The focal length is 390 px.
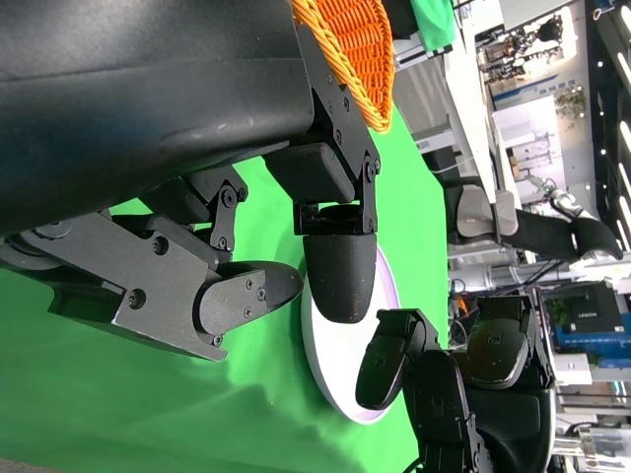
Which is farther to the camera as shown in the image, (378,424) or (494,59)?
(494,59)

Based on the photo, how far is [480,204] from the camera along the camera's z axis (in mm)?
1814

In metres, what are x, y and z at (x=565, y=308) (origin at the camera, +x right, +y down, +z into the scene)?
(1.862, 0.549, 2.931)

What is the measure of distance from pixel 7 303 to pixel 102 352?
0.185 feet

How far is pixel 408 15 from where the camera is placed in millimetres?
859

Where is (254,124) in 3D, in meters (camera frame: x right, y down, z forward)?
(-0.013, -0.021, 0.073)

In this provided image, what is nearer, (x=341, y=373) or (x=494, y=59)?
(x=341, y=373)

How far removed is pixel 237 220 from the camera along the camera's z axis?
29.9 cm

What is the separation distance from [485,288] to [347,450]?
2.551 meters

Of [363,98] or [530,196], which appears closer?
[363,98]

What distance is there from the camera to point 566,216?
209.5cm

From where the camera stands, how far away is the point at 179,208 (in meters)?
0.119

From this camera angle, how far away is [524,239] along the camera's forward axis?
1936 mm

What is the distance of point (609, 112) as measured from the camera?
463.2cm

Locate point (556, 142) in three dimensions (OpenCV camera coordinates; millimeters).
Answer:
(3075, -1245, 5024)

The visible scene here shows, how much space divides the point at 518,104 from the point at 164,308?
6026 millimetres

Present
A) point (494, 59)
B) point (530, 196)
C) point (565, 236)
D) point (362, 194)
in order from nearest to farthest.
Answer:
point (362, 194) < point (565, 236) < point (530, 196) < point (494, 59)

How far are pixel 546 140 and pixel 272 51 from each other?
235.04 inches

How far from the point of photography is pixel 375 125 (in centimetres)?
35.3

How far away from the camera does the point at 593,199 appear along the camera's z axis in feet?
16.252

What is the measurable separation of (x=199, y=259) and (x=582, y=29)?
19.918 ft

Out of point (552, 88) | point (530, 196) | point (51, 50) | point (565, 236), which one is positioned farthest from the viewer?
point (552, 88)

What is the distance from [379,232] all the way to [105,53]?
1.592 feet
